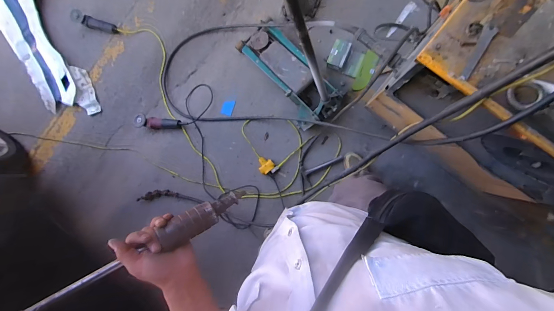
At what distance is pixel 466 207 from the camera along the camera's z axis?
1.259 m

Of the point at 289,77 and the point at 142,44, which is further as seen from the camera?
the point at 142,44

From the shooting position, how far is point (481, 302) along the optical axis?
7.71 inches

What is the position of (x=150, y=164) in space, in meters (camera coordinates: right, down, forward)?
(-0.705, 0.049, 1.476)

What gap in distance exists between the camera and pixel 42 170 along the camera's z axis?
1.516 metres

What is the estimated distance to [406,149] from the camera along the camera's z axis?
1301mm

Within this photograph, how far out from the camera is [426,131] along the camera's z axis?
917mm

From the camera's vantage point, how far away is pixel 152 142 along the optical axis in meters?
1.476

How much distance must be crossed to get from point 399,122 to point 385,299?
99.0 centimetres

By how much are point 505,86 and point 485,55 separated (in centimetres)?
11.3

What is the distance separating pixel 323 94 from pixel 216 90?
0.658m

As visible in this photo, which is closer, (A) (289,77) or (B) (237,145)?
(A) (289,77)

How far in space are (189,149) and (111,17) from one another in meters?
0.910

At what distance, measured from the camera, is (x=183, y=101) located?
58.92 inches

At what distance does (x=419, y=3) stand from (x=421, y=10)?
0.142 ft

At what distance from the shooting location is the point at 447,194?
128.6 cm

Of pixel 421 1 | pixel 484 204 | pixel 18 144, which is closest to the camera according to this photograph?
pixel 484 204

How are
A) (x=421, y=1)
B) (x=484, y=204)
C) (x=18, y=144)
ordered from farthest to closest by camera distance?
(x=18, y=144), (x=421, y=1), (x=484, y=204)

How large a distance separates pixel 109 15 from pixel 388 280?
1.929 meters

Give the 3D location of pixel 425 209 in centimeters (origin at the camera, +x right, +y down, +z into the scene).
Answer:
(21.2, 7.8, 37.7)

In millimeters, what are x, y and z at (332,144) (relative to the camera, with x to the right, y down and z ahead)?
(283, -54, 1357)

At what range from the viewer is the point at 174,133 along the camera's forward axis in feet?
4.851
